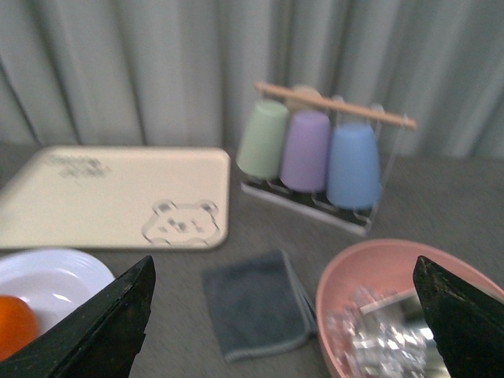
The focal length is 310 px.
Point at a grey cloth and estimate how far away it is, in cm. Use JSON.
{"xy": [257, 310], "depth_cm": 38.1}
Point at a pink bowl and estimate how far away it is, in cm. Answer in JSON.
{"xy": [362, 269], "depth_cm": 36.4}
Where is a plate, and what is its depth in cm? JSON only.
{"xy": [64, 276], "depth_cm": 39.5}
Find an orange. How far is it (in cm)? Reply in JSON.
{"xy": [13, 327], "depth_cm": 31.1}
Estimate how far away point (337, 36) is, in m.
0.59
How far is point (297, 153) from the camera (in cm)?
46.9
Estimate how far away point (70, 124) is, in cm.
66.3
